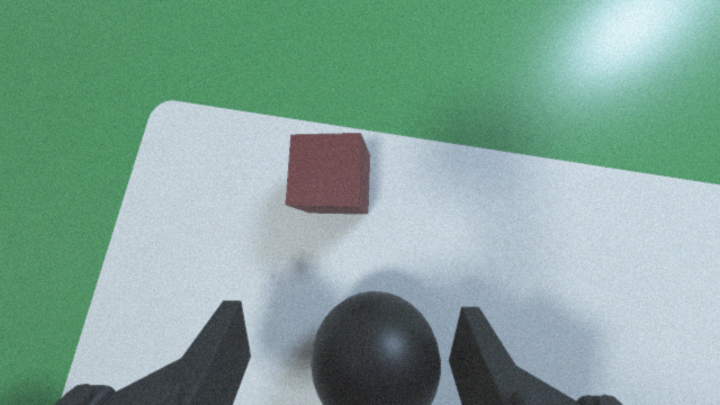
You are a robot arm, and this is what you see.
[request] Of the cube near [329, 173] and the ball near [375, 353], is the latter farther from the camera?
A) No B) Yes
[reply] A
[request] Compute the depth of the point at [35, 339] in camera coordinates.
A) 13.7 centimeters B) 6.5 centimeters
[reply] A
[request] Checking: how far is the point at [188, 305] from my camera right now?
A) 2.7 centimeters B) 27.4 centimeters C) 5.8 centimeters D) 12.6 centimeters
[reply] D
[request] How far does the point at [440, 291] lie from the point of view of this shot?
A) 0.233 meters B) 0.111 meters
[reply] B
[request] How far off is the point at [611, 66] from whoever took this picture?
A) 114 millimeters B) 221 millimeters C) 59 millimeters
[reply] A
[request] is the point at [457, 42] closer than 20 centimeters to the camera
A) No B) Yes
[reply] B
